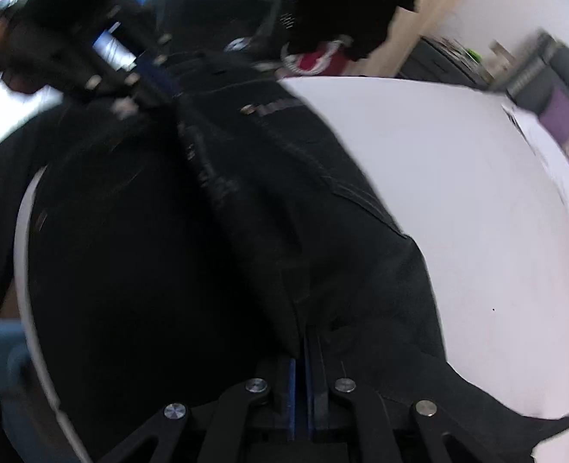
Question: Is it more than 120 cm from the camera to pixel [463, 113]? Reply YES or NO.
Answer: NO

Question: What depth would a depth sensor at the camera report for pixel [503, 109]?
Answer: approximately 74 cm

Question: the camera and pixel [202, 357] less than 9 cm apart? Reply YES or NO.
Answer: NO

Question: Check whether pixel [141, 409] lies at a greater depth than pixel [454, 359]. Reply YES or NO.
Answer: NO

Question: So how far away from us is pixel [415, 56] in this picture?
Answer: approximately 133 cm

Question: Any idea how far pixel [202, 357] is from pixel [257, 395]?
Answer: approximately 9 cm

